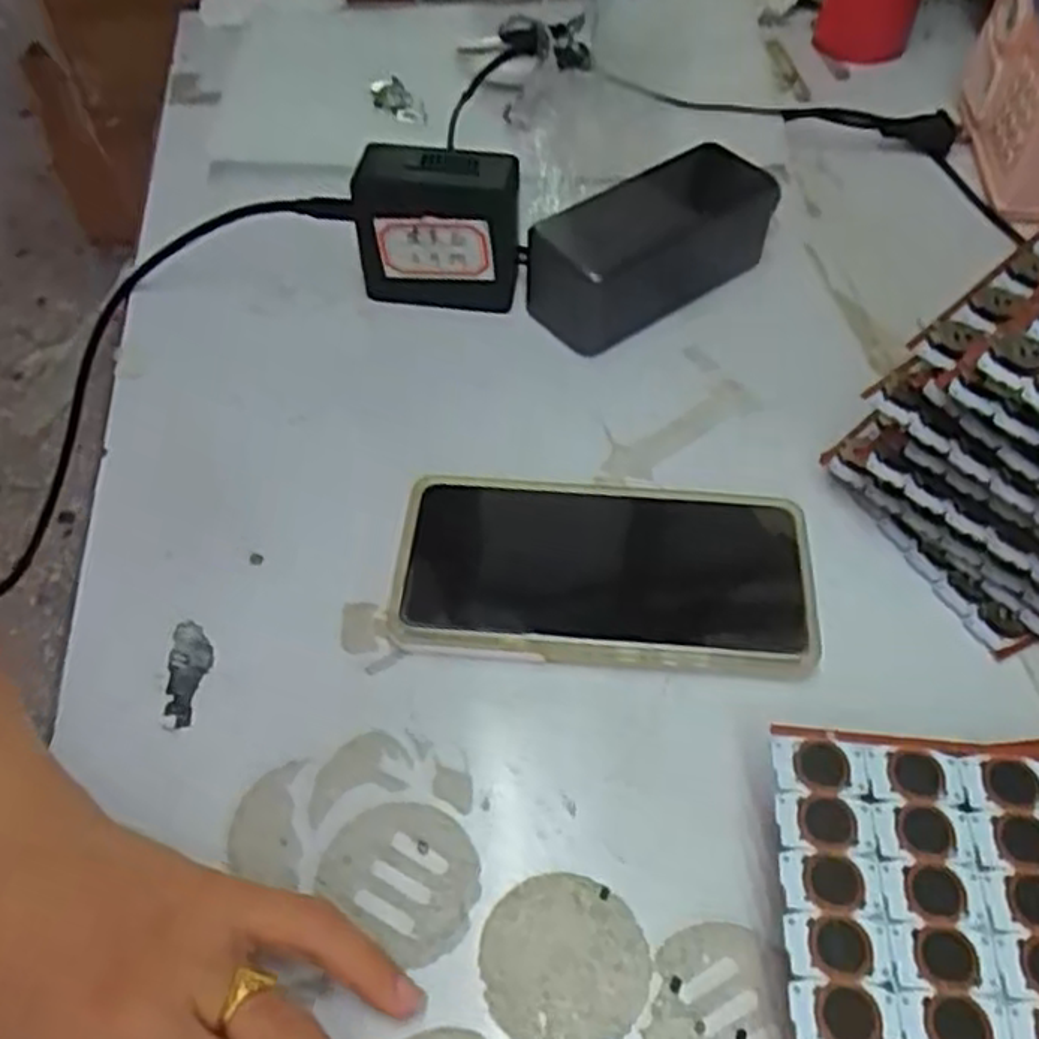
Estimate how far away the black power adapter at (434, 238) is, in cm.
47.9
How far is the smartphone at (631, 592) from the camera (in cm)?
39.1
